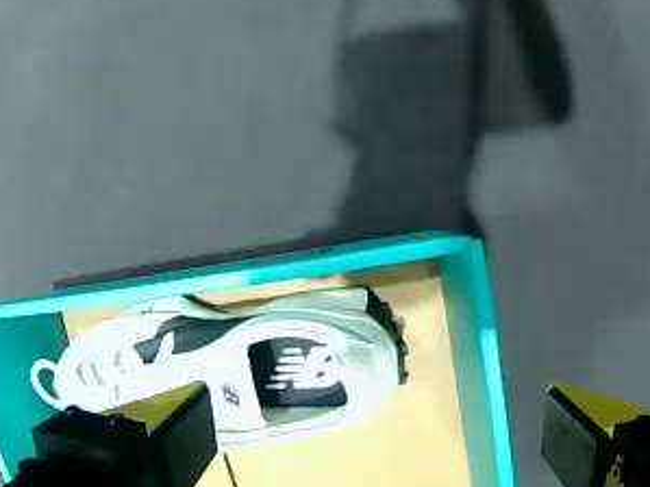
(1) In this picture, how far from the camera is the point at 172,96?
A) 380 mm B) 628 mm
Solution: A)
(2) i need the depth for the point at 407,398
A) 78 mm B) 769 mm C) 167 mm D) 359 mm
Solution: D)
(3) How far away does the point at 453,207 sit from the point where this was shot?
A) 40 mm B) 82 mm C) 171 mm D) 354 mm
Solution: D)
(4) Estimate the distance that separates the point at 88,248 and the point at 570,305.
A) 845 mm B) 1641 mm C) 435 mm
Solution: C)
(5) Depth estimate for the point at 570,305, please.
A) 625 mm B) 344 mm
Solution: B)
